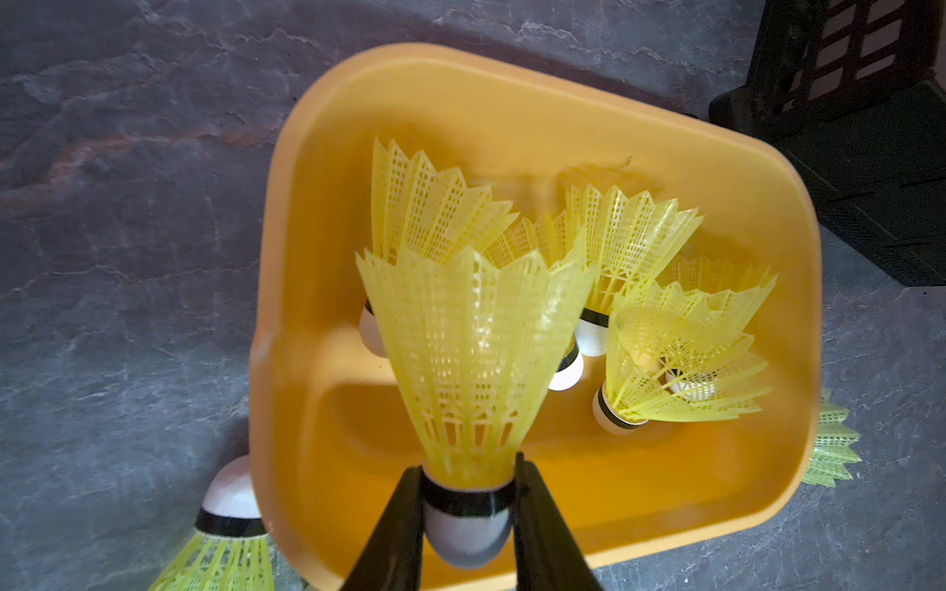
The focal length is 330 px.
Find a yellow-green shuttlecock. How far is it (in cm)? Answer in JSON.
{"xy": [832, 454], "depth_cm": 18.8}
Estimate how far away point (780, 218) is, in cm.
17.2
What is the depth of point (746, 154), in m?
0.153
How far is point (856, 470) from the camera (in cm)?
28.7
